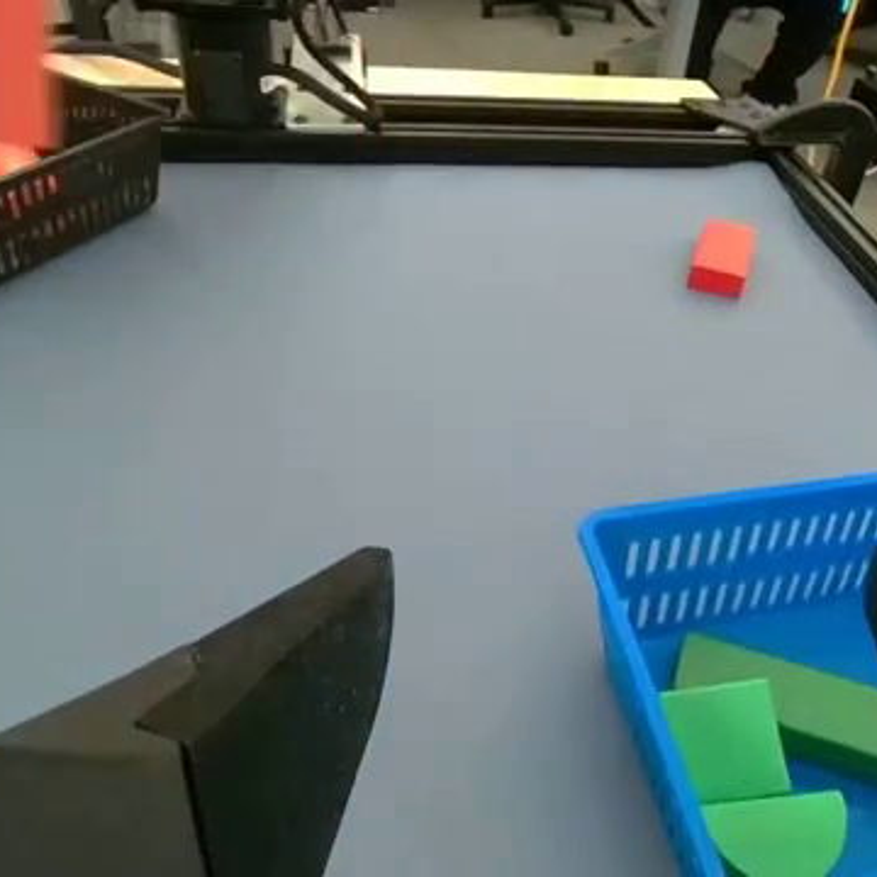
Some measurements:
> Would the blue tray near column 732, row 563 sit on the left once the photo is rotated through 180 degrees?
yes
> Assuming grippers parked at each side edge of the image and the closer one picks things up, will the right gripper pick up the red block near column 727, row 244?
yes
